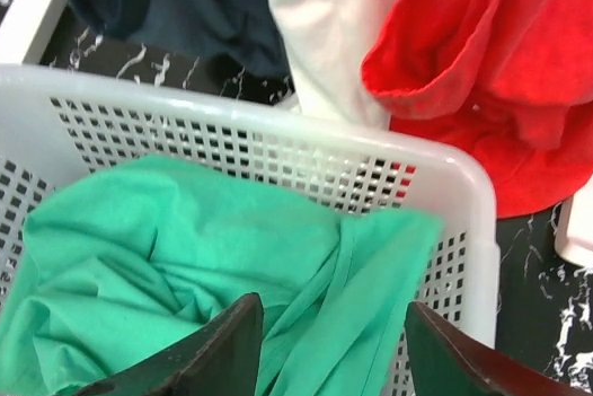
**Question:** How far in front of the end effector tip, along its axis, is the white basket at pixel x=49, y=126? Report lengths in centimetres. Round it.
**Answer:** about 19 centimeters

**Question:** Could you work out how far sideways the hand has to go to line up with the green garment at pixel x=143, y=249? Report lengths in centimetres. Round it.
**Answer:** left by 13 centimeters

**Question:** Could you estimate how far the red garment at pixel x=502, y=70 is from the fingertips of the gripper? Report lengths in centimetres. Round it.
**Answer:** about 16 centimeters

**Question:** How deep is the green garment at pixel x=143, y=249 relative to the fingertips, in the gripper's pointing direction? Report lengths in centimetres. Round it.
**Answer:** about 12 centimeters

**Question:** Tell me the sideways distance I'd have to cover to line up with the white basket at pixel x=49, y=126. Report lengths in centimetres. Round it.
**Answer:** left by 20 centimeters

